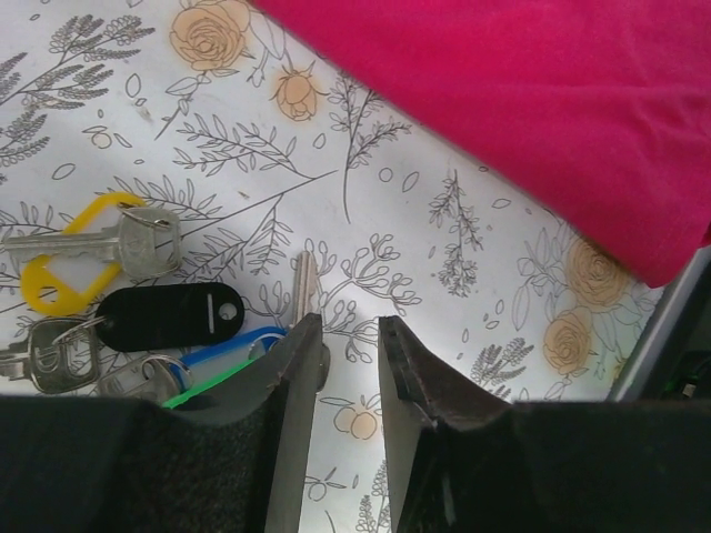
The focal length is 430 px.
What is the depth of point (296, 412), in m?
0.09
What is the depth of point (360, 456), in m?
0.17
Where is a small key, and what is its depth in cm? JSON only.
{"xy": [127, 243], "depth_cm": 14.6}
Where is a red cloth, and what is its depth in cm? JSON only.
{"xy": [581, 97], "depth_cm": 19.0}
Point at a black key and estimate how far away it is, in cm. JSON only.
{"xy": [161, 317], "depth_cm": 14.8}
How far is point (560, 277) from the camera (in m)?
0.20
